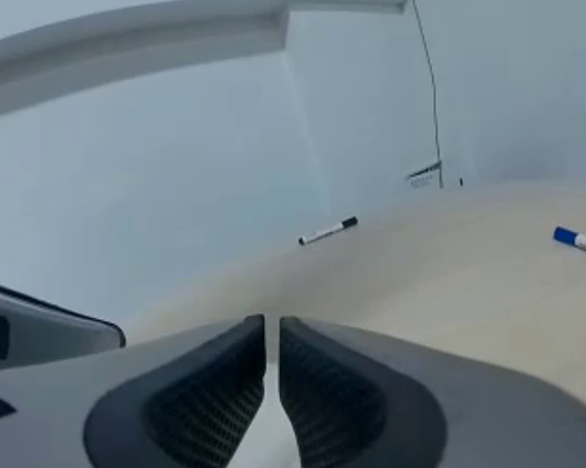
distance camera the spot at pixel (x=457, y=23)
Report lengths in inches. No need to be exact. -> Maybe 39 inches.
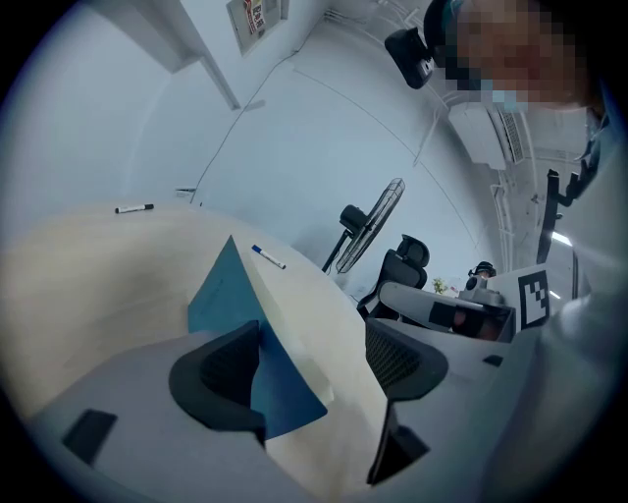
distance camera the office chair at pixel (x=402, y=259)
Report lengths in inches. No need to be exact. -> Maybe 42 inches.
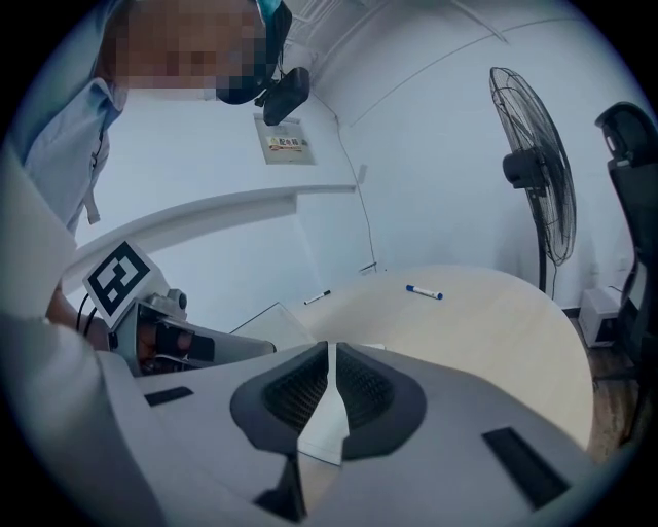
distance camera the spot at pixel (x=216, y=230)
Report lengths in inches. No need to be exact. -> Maybe 35 inches.
